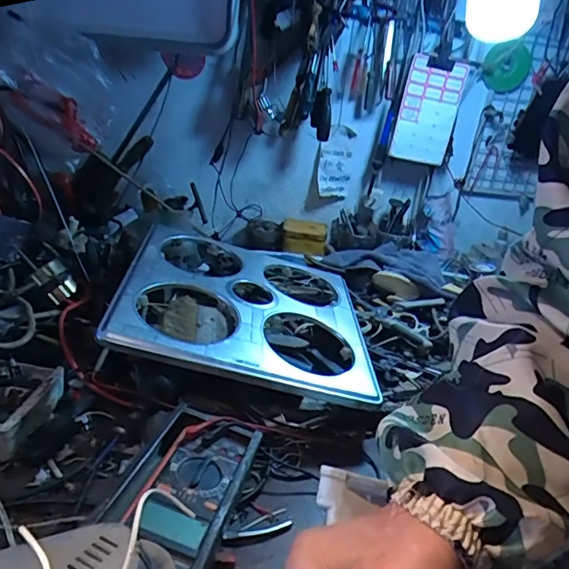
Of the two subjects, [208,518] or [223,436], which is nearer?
[208,518]

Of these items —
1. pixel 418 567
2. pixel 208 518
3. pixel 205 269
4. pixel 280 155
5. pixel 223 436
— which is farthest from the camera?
pixel 280 155

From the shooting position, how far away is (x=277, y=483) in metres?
0.569

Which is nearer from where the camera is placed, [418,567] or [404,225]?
[418,567]

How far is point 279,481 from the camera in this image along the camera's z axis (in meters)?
0.573

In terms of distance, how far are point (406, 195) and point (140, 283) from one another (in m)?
0.701

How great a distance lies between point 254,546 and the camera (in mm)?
488

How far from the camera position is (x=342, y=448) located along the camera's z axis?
642 millimetres

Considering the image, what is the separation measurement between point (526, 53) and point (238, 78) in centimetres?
63.2

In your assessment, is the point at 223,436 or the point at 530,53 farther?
the point at 530,53

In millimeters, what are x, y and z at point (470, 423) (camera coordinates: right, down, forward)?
(110, 82, 300)

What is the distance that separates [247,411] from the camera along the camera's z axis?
0.647 meters

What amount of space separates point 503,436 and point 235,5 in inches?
35.01

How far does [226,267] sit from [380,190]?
0.392 m

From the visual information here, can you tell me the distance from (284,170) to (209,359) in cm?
63.3

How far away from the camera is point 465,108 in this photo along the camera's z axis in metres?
1.115

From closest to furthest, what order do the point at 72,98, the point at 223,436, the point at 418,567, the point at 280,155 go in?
the point at 418,567, the point at 223,436, the point at 72,98, the point at 280,155

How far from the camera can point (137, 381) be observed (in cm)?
66.7

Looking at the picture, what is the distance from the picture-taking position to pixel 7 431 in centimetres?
53.1

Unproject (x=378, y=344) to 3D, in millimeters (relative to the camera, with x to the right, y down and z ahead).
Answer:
(148, 95, 805)

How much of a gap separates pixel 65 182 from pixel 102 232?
0.106 meters

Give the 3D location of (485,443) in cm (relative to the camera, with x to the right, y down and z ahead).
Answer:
(11.5, 9.1, 29.1)

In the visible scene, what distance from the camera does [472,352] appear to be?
379 millimetres
